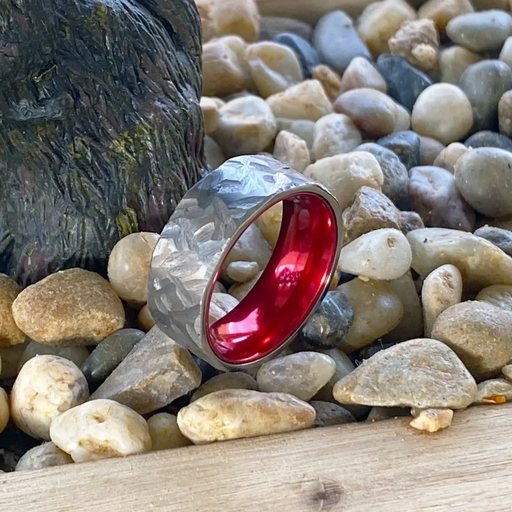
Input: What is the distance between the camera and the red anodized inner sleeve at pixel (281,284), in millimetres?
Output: ~112 millimetres
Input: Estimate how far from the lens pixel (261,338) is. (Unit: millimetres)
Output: ~108 millimetres
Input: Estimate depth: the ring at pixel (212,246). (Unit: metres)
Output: ~0.094 metres
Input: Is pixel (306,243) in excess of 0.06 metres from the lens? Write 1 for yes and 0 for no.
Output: 1
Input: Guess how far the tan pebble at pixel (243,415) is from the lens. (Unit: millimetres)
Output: ~98 millimetres
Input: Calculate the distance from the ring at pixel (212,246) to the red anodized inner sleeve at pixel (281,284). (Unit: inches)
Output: ~0.8 inches
